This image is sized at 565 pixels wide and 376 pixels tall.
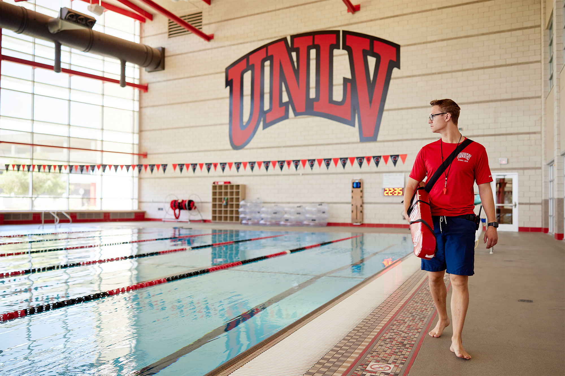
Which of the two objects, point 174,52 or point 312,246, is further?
point 174,52

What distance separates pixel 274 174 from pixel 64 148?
9.59 metres

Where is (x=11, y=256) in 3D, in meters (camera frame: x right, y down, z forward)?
(-4.68, 1.19, 6.74)

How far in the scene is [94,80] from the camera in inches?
733

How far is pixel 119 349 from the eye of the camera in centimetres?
250

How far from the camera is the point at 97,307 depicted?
11.6 ft

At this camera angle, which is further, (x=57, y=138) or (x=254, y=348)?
(x=57, y=138)

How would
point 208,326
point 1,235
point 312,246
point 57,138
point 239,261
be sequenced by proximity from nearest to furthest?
point 208,326, point 239,261, point 312,246, point 1,235, point 57,138

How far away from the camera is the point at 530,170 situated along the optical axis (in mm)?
12570

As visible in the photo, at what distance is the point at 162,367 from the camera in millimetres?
2223

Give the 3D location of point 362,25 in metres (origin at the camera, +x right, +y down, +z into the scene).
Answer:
(3.06, -6.21, 14.86)

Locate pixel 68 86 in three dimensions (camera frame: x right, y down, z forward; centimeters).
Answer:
(-966, -460, 1758)

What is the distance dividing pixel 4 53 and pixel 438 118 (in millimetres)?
18732

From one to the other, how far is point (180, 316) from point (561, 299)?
11.4 feet

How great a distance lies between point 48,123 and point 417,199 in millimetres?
18495

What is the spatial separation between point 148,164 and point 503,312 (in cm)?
1859

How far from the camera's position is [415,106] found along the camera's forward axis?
14047 mm

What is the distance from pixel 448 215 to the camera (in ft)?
7.60

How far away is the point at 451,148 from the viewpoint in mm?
2381

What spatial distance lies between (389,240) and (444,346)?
25.0 ft

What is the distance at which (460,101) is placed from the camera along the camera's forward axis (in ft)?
43.9

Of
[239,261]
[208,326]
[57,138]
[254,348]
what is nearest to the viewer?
[254,348]

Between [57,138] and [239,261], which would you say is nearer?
[239,261]
